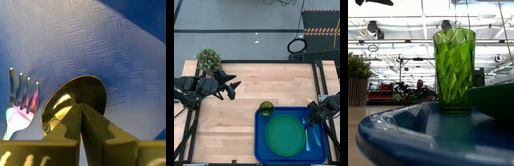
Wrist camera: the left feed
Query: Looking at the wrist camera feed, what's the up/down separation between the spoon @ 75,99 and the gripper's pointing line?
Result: 0.9 centimeters up in the wrist view.
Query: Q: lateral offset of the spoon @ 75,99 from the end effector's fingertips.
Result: About 0.3 centimeters to the left.
